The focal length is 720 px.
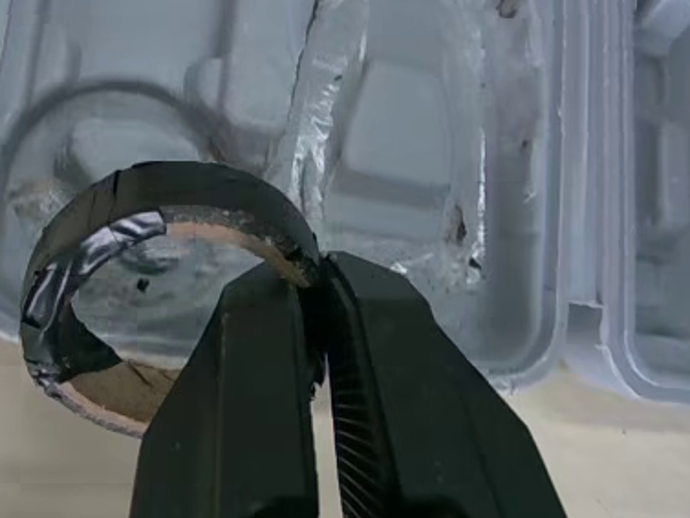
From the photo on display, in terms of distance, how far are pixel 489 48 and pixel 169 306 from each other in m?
0.102

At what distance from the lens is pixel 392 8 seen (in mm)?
174

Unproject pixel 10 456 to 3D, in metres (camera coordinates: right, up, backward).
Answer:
(-0.068, -0.040, -0.140)

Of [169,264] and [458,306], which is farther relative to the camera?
[458,306]

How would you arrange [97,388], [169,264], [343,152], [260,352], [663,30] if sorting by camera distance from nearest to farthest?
[260,352], [97,388], [169,264], [343,152], [663,30]

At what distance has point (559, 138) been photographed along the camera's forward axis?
0.572 ft

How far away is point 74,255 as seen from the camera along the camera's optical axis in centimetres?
8.1

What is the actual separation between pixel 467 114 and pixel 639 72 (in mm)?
49

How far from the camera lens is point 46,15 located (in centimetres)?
13.4

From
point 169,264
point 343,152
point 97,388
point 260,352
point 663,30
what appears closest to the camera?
point 260,352

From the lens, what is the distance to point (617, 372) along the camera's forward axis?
0.166 meters

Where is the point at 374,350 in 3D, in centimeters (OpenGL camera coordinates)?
(0.3, -0.9, -7.4)

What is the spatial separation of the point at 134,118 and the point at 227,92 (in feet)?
0.069

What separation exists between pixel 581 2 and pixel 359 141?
0.213 feet

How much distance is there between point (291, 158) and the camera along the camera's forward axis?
0.160m

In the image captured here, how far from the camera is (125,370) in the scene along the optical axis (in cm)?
10.5

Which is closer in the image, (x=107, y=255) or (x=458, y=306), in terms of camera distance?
(x=107, y=255)

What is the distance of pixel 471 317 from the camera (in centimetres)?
17.3

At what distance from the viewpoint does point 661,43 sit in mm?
194

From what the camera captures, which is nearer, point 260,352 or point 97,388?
point 260,352

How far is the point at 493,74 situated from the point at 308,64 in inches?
1.85

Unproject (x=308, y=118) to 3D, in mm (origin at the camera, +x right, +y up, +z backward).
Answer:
(-9, 32, -163)

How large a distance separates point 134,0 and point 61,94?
0.089ft
